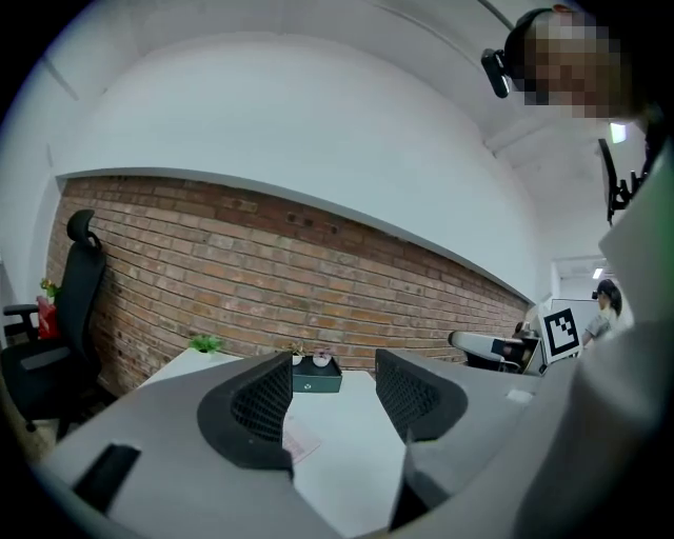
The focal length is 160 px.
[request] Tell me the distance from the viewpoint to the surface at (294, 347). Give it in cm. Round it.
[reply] 53
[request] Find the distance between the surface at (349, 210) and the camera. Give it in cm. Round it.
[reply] 61
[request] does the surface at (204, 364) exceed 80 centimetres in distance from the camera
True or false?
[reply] false
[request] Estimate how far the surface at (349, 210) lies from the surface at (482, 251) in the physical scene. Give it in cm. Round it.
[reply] 92
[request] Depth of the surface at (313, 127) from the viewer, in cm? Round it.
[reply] 52
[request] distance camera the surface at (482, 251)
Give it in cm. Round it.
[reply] 81
